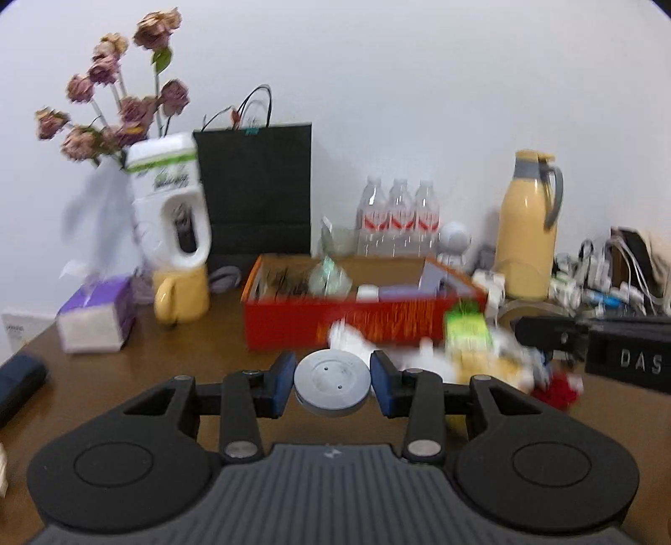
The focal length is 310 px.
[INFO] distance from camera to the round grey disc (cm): 13.5
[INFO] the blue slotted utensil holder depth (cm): Not visible
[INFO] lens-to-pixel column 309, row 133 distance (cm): 55.3
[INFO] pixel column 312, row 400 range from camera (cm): 13.1
